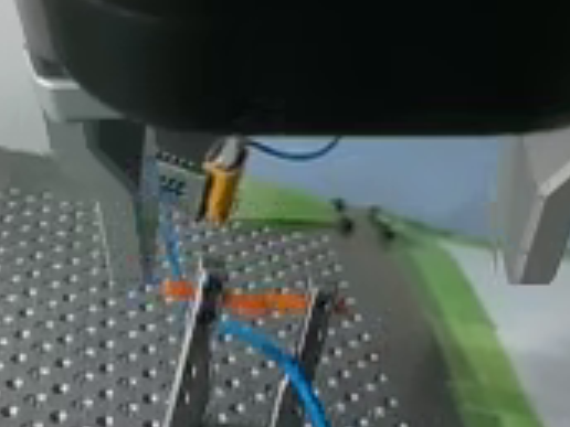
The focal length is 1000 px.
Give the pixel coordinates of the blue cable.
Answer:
(306, 395)

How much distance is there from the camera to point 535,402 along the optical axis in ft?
1.76

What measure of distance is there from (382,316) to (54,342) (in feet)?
0.64

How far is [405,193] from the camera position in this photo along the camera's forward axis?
2.624 feet

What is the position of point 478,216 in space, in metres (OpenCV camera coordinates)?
(0.151, 0.003, 0.788)

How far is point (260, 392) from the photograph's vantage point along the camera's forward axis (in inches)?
18.76

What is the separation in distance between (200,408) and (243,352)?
0.28 meters

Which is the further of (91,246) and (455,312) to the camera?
(455,312)

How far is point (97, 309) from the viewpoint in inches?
20.05

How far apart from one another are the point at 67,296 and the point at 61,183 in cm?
14.2

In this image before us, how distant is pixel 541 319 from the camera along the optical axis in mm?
632

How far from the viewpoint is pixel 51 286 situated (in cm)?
52.2

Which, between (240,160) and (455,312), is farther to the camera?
(455,312)

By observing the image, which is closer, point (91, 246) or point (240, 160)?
point (240, 160)

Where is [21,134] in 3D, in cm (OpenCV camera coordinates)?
(-30.1, -9.1, 114.0)

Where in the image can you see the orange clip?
(256, 306)

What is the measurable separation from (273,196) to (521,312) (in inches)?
7.08

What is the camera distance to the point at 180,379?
21.6 cm

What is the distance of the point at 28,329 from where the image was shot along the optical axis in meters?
0.48
